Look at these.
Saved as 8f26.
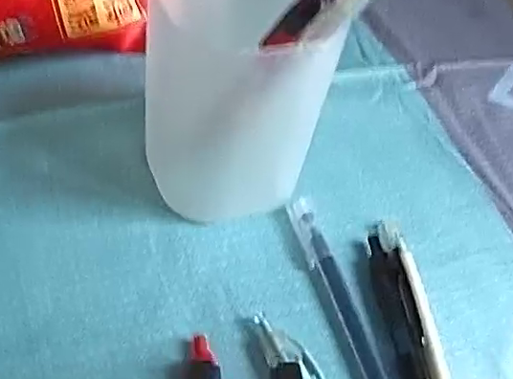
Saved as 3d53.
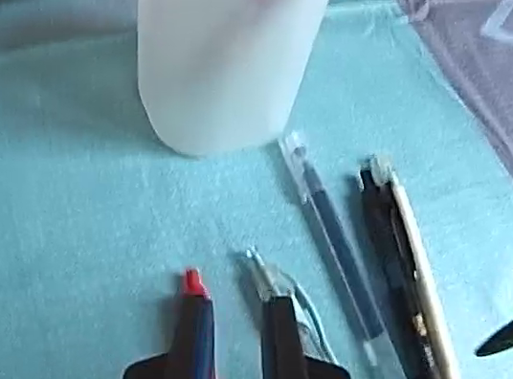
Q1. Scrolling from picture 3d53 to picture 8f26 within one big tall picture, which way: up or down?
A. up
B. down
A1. A. up

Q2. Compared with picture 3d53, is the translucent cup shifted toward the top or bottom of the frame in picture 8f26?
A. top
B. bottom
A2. B. bottom

